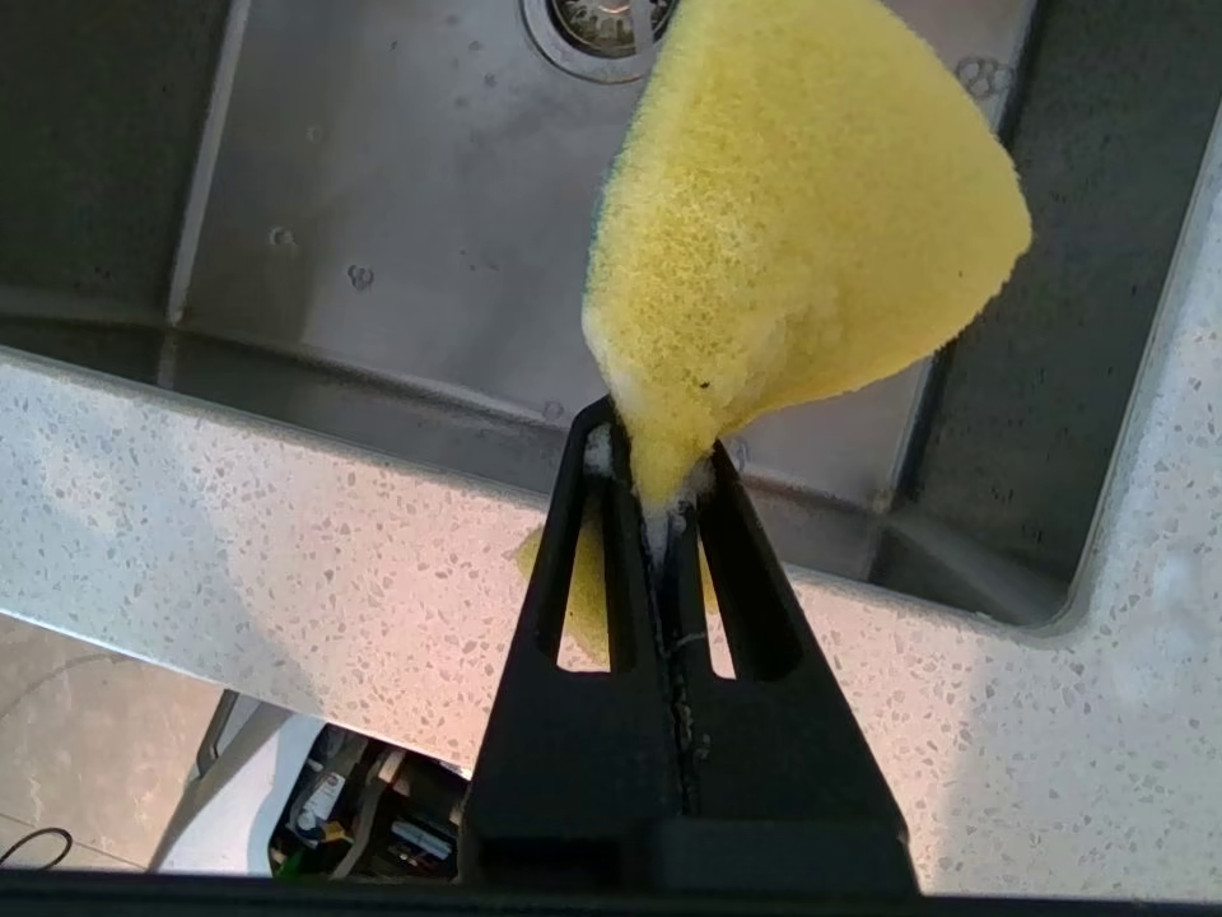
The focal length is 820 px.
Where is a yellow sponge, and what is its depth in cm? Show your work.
Position in the image: (811, 233)
Edge pixels: (584, 307), (959, 87)
Size in pixels = sqrt((959 - 584)^2 + (307 - 87)^2) = 435 px
True size: about 5.4 cm
Depth = focal length * true size / size in pixels = 820 * 5.4 / 435 = 10.2 cm
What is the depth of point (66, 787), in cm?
136.1
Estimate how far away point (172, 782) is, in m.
1.327
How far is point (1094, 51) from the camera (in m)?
0.379
